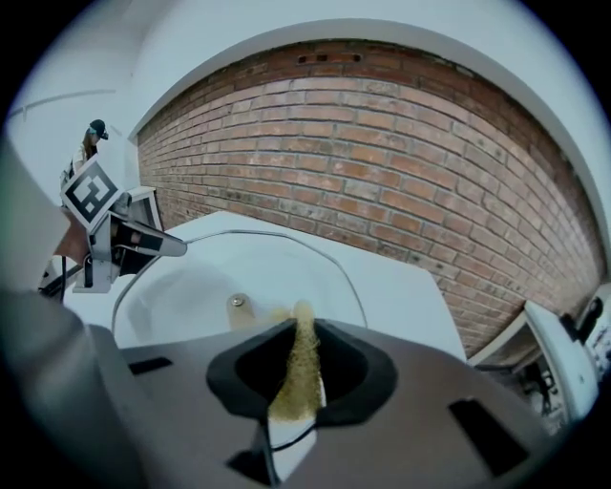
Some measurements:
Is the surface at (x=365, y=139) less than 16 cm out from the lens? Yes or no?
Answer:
No.
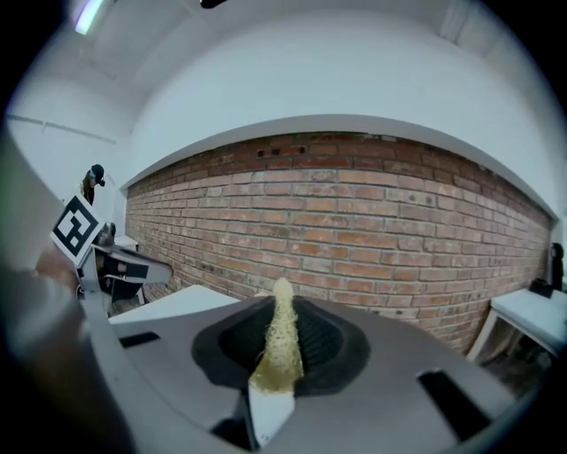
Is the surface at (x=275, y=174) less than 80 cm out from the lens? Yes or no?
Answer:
Yes.
